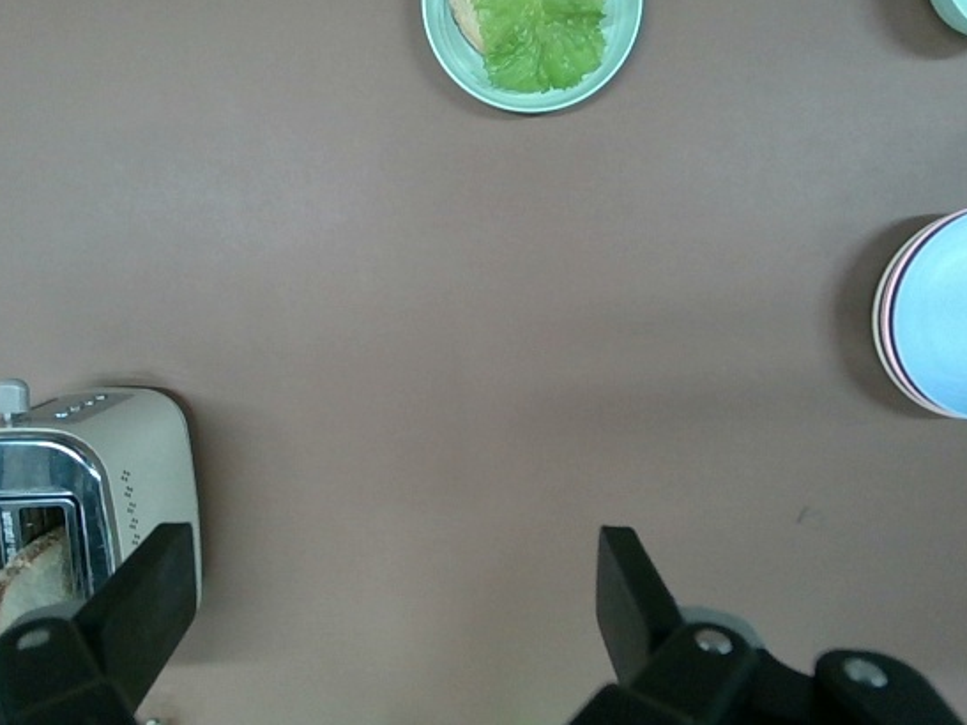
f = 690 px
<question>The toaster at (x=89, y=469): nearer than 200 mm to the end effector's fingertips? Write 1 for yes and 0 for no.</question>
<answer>0</answer>
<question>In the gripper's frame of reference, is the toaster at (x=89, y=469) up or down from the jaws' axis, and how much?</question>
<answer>down 88 mm</answer>
